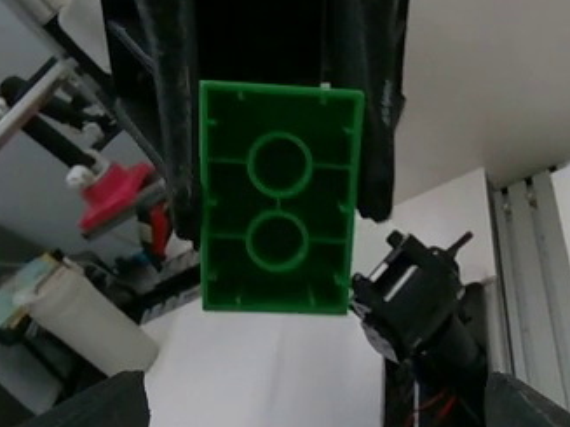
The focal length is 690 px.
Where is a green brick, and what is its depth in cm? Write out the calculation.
Position in the image: (281, 145)
Endpoints: (273, 310), (282, 85)
Size in pixels = √((282 - 273)² + (310 - 85)²) = 225 px
Real size ≈ 4.6 cm
Depth = focal length · real size / size in pixels = 690 · 4.6 / 225 = 14.1 cm
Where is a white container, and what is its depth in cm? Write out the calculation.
Position in the image: (65, 304)
Endpoints: (42, 282), (139, 370)
Size in pixels = √((139 - 42)² + (370 - 282)²) = 131 px
Real size ≈ 17.6 cm
Depth = focal length · real size / size in pixels = 690 · 17.6 / 131 = 92.7 cm
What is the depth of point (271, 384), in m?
0.79
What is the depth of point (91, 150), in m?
1.51
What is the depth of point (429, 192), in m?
0.84
